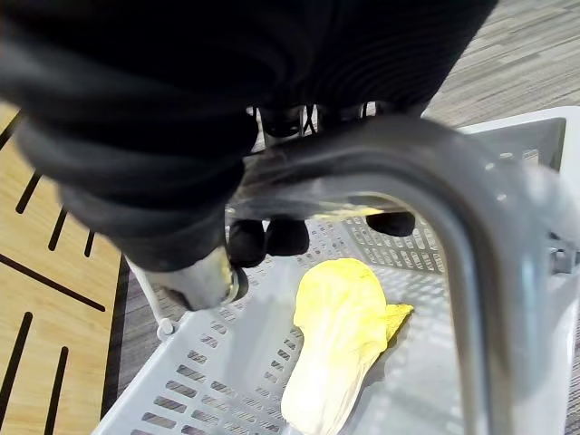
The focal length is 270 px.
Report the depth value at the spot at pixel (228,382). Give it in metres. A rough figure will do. 0.27 meters
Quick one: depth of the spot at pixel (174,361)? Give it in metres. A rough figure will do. 0.23 meters
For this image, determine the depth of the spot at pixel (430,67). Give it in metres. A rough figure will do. 0.07 meters
